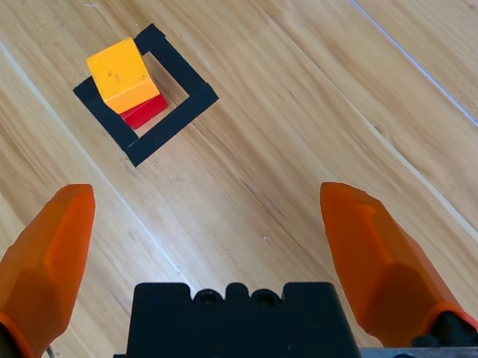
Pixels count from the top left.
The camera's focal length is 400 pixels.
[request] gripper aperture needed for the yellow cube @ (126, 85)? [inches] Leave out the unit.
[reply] 1.6
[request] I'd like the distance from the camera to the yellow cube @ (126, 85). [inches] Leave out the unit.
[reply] 11.8
